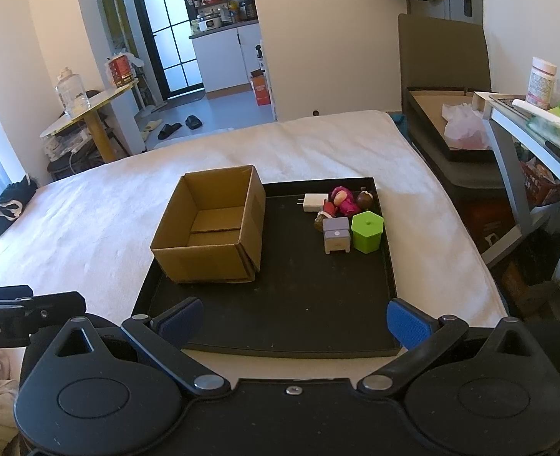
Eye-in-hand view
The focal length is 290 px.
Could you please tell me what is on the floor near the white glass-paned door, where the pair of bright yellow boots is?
The footwear on the floor there is dark slippers, not bright yellow boots.
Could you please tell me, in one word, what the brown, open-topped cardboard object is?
Box
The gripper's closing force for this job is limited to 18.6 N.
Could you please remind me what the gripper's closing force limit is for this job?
The gripper's closing force is limited to 18.6 N for this job.
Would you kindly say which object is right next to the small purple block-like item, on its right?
A bright green hexagonal object is right next to the purple item, on its right.
Quick one: depth of the white mattress at (93, 215)?
71.0cm from the camera.
